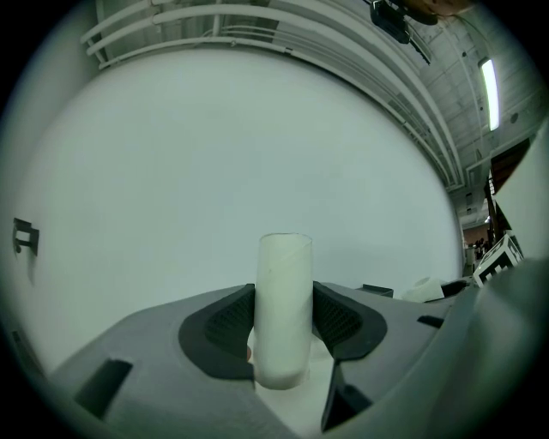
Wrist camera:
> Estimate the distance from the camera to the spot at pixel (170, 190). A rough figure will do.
9 inches
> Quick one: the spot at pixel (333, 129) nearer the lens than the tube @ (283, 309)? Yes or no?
No
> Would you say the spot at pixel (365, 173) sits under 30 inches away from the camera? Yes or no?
Yes
